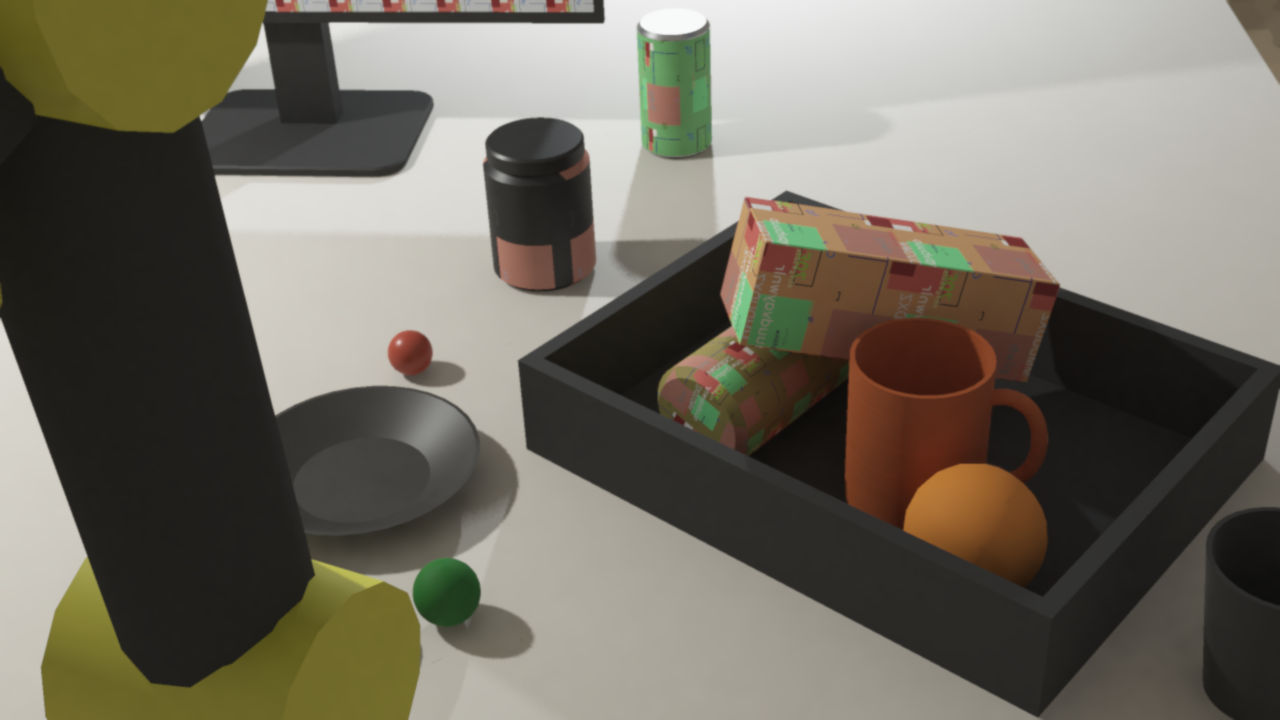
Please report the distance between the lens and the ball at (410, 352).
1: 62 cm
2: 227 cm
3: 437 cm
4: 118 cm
4
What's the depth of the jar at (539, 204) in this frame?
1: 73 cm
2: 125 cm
2
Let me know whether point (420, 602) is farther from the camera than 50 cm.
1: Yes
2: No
1
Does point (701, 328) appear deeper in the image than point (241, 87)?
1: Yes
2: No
2
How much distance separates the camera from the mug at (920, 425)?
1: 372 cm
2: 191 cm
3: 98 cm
3
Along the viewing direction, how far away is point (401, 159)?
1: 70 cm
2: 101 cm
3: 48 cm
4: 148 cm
4
